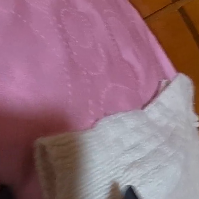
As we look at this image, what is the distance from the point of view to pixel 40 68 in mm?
142

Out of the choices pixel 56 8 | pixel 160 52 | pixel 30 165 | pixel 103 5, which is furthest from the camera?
pixel 160 52

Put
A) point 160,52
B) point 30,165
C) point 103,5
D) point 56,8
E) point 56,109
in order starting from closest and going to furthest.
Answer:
point 30,165 < point 56,109 < point 56,8 < point 103,5 < point 160,52

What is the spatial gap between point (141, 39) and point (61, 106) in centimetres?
30.4

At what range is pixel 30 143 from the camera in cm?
11.2

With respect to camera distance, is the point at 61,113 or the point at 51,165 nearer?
the point at 51,165

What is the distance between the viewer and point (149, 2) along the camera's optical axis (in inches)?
19.92

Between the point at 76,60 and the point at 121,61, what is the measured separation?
0.097 m

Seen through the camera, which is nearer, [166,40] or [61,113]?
[61,113]

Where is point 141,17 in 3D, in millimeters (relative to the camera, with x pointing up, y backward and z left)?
(227, -527, -120)

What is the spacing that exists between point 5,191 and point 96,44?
18.3cm

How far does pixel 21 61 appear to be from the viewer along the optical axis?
131 mm

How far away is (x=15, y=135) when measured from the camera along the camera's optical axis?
107mm

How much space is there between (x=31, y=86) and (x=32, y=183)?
0.061 m

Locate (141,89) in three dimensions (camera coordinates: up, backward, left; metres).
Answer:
(0.014, -0.279, -0.057)

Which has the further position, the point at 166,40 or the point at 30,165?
the point at 166,40

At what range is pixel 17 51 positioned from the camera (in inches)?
5.18

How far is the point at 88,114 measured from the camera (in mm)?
164

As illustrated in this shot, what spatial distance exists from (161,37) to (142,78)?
0.967ft

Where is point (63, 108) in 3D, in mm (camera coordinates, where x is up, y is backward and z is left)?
(-6, -144, 25)

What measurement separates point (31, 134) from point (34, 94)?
27 millimetres

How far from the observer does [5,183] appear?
93 mm

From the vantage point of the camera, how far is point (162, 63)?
0.472 metres
